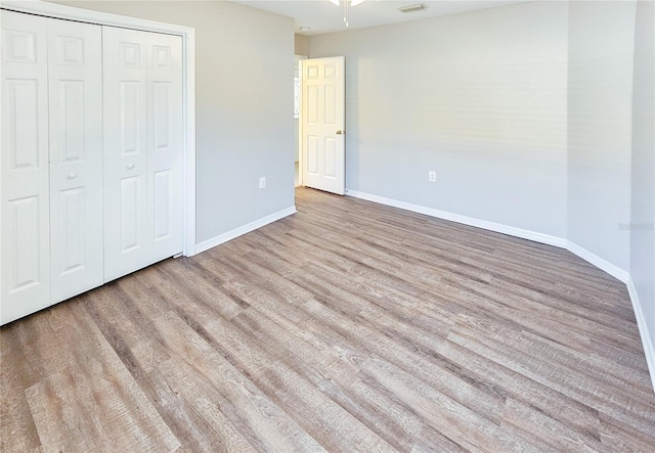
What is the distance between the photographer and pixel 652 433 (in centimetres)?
164

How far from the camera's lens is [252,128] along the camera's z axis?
13.3 ft

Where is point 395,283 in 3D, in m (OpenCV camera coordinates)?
(0.52, 0.44, 3.04)

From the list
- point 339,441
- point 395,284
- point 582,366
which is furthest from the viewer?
point 395,284

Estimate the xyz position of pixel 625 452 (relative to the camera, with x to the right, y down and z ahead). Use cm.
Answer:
(116, 88, 155)

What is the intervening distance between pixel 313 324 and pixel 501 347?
109 cm

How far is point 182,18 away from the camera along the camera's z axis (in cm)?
313

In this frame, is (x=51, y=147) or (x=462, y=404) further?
(x=51, y=147)

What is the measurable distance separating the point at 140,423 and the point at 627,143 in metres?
3.60

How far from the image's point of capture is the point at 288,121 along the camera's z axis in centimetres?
452

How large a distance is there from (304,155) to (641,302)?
4615 mm

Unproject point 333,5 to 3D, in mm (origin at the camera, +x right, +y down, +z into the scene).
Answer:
(56, -2188, 3949)

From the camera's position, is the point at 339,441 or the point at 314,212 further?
the point at 314,212

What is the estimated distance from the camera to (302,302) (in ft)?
8.95

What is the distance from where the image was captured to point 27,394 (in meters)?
1.81

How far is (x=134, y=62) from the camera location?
282cm

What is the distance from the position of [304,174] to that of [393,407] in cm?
481

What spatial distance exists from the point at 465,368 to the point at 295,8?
3.64 m

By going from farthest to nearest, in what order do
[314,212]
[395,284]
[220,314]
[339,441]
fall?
[314,212], [395,284], [220,314], [339,441]

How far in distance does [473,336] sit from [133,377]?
6.06ft

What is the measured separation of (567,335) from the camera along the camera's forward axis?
237 cm

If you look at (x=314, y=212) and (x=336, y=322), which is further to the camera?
(x=314, y=212)

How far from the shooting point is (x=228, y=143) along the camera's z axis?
379cm
